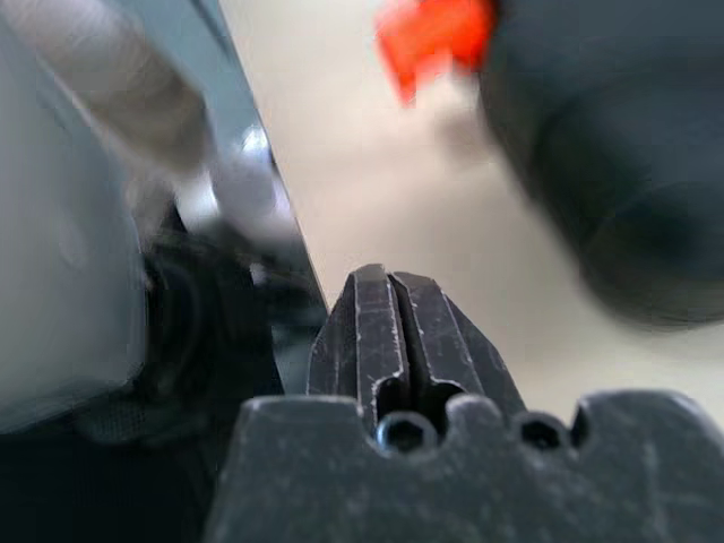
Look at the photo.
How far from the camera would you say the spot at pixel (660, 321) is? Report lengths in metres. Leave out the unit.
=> 0.148
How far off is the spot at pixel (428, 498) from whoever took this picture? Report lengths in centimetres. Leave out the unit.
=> 4.3
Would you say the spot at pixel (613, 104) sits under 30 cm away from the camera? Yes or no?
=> yes
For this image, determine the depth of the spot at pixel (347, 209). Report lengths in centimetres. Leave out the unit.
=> 19.7
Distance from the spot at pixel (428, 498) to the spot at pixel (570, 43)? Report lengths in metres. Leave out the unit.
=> 0.148
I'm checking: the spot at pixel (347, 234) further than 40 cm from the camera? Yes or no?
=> no
